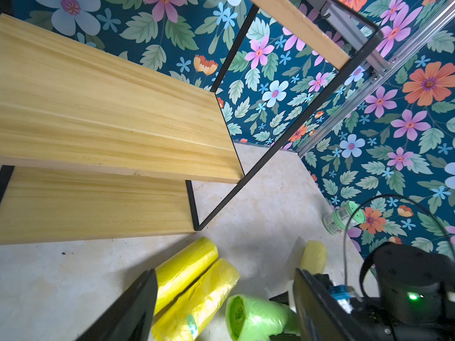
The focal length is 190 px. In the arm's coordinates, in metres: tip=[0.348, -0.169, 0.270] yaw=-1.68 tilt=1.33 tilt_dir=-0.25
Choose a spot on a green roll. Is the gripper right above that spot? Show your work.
Green roll: at (258, 318)
Spot straight below the gripper: (176, 316)
Offset right in the picture ≈ 0.129 m
Offset up in the picture ≈ 0.023 m
Picture right, in the arm's axes = (cos(yaw), sin(yaw)) = (cos(-1.68), sin(-1.68)) = (-0.109, -0.994)
Picture up, in the arm's axes = (-sin(yaw), cos(yaw)) = (0.994, -0.109)
Move = offset right · picture right + offset up · picture up = 0.129 · (-0.109, -0.994) + 0.023 · (0.994, -0.109) = (0.009, -0.131) m
Goal = tip + move = (0.348, -0.169) + (0.009, -0.131) = (0.357, -0.300) m
Distance to move = √(0.009² + (-0.131)²) = 0.131 m
Lined up (within 0.02 m)? 0.131 ≥ 0.02, so no
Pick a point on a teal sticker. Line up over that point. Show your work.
Teal sticker: at (191, 322)
Spot straight below the gripper: (176, 316)
Offset right in the picture ≈ 0.059 m
Offset up in the picture ≈ 0.022 m (as if seen from straight overhead; perspective puts the point's pixel below the landing spot)
Picture right, in the arm's axes = (cos(yaw), sin(yaw)) = (cos(-1.68), sin(-1.68)) = (-0.109, -0.994)
Picture up, in the arm's axes = (-sin(yaw), cos(yaw)) = (0.994, -0.109)
Move = offset right · picture right + offset up · picture up = 0.059 · (-0.109, -0.994) + 0.022 · (0.994, -0.109) = (0.015, -0.061) m
Goal = tip + move = (0.348, -0.169) + (0.015, -0.061) = (0.363, -0.230) m
Distance to move = √(0.015² + (-0.061)²) = 0.063 m
Lined up before the move (within 0.02 m)? 0.063 ≥ 0.02, so no
